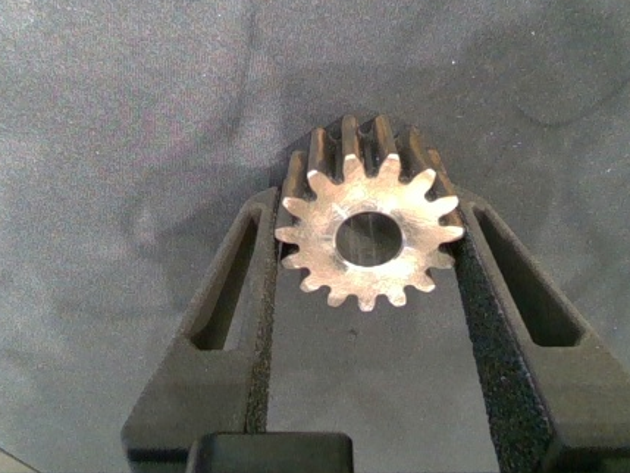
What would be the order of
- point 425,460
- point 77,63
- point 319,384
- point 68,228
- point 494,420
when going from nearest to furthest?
point 494,420
point 77,63
point 68,228
point 319,384
point 425,460

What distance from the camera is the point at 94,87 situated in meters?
0.116

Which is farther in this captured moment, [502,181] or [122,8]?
[502,181]

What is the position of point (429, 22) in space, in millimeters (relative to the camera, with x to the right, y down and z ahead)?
(26, -48, 106)

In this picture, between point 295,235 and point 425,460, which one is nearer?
point 295,235

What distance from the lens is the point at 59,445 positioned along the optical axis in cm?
19.9

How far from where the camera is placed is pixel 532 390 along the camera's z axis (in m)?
0.070

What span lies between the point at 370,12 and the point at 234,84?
36mm

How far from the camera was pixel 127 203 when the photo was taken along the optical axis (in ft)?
0.441

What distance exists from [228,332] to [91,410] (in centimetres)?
13.2

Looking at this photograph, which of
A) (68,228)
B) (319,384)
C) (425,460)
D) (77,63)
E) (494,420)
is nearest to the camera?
(494,420)

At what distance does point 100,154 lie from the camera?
126 millimetres

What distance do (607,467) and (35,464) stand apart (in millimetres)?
224

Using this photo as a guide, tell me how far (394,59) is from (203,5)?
0.045m

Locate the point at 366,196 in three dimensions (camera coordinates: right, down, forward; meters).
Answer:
(0.011, -0.008, 0.099)

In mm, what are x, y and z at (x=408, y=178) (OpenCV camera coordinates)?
(19, -12, 98)

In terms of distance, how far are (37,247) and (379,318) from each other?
0.354ft

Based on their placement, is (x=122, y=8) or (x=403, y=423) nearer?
(x=122, y=8)

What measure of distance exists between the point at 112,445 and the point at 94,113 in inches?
5.65

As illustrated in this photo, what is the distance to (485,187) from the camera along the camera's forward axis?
128 millimetres

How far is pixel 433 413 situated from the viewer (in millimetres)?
180

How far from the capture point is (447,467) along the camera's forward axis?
199mm

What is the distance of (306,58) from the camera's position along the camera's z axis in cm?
11.1
